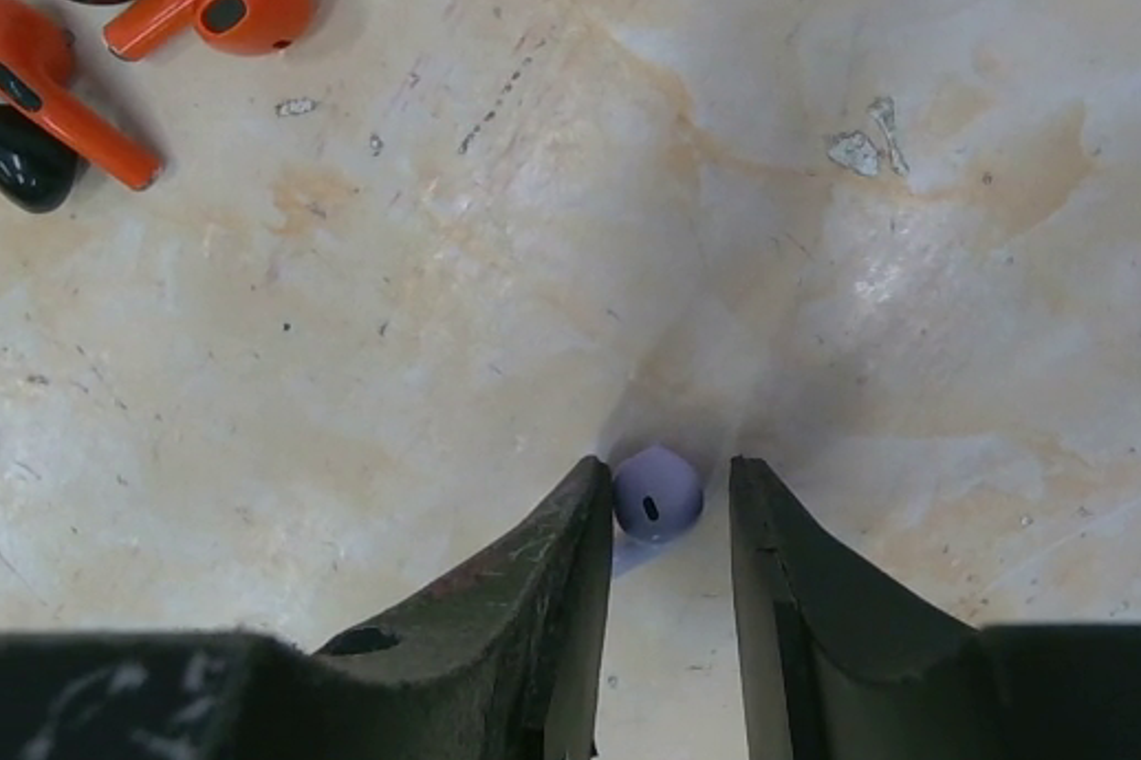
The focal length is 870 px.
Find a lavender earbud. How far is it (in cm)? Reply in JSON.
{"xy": [659, 501], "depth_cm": 14.8}
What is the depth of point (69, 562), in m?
0.165
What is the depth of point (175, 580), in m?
0.166
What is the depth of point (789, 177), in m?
0.132
